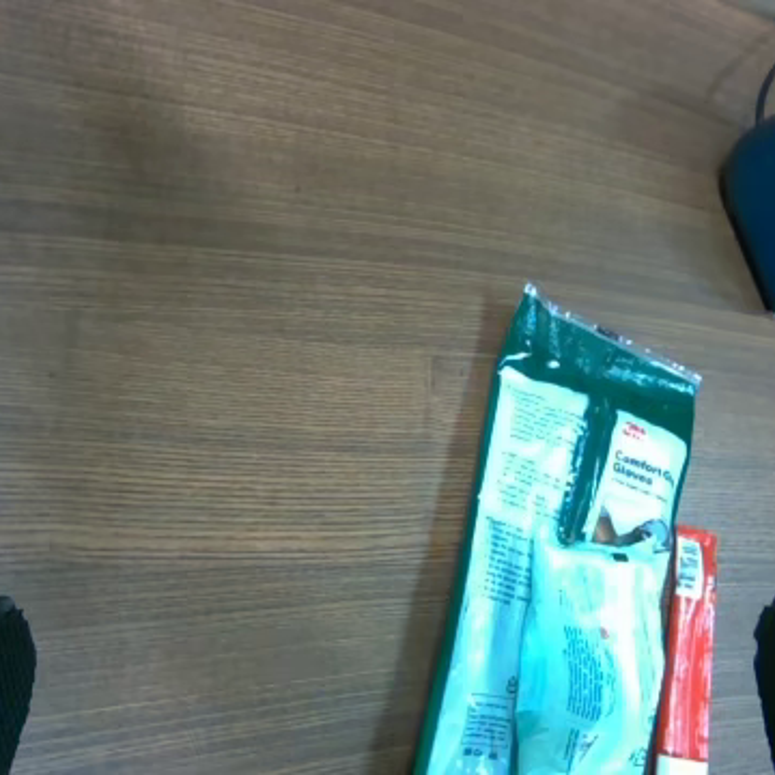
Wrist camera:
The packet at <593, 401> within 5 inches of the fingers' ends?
No
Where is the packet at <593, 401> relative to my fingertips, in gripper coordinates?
Right 4.1 inches / down 3.8 inches / forward 10.3 inches
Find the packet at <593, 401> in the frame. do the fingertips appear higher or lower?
Lower
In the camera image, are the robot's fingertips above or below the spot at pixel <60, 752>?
Above
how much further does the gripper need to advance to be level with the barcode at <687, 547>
Around 9.6 inches
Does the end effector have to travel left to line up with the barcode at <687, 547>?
No
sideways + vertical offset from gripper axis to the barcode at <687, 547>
Right 6.5 inches / down 7.1 inches
